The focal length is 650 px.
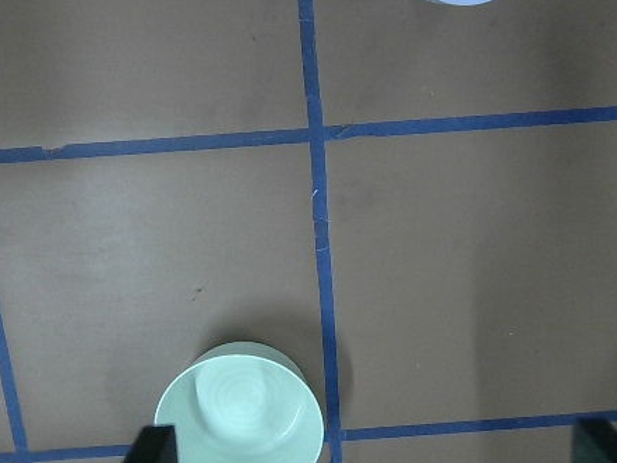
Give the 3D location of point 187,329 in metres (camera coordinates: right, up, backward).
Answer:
(-0.090, -0.073, -0.488)

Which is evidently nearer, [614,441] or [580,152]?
[614,441]

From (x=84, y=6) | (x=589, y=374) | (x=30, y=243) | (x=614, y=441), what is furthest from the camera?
(x=589, y=374)

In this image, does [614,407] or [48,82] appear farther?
[614,407]

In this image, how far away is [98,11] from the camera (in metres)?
0.423

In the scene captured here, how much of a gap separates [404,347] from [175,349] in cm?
17.2

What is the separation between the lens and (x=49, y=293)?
0.480 m

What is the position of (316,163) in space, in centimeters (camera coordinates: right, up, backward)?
(0.5, 4.7, -45.2)

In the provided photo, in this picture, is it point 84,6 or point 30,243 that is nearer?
point 84,6

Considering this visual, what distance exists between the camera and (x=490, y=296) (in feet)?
1.575

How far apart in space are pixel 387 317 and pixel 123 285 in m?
0.195

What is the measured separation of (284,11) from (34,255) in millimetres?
248

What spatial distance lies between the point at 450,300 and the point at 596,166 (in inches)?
5.55

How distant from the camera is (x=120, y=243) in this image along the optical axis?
0.469 meters

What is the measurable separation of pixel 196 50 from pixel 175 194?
100 mm

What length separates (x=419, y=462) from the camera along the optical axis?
52.1 cm

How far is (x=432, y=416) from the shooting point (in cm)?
50.9

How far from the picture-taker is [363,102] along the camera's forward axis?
43.9cm

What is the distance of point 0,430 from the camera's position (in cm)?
51.3

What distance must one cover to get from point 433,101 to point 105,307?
27.9 cm

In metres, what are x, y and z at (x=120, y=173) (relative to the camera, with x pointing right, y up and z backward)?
(-0.131, 0.040, -0.454)

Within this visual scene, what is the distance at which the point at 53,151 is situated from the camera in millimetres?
450

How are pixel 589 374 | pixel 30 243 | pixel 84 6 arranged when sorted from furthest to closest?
1. pixel 589 374
2. pixel 30 243
3. pixel 84 6
